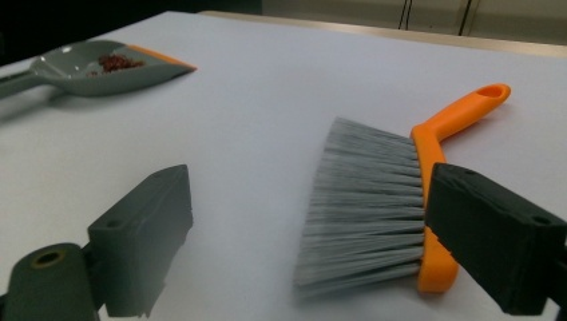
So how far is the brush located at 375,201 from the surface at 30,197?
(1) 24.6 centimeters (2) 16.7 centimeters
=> (1) 24.6 centimeters
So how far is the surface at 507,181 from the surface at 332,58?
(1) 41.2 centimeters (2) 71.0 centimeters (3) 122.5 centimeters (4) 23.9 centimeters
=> (4) 23.9 centimeters
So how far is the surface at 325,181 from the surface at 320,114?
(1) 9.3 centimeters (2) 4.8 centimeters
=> (1) 9.3 centimeters
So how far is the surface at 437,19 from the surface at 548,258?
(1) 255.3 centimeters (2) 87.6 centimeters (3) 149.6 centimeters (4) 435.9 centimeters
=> (3) 149.6 centimeters
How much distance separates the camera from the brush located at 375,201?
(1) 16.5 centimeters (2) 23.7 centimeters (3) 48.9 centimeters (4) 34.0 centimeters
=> (1) 16.5 centimeters
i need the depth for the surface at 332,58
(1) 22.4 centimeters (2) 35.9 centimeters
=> (2) 35.9 centimeters
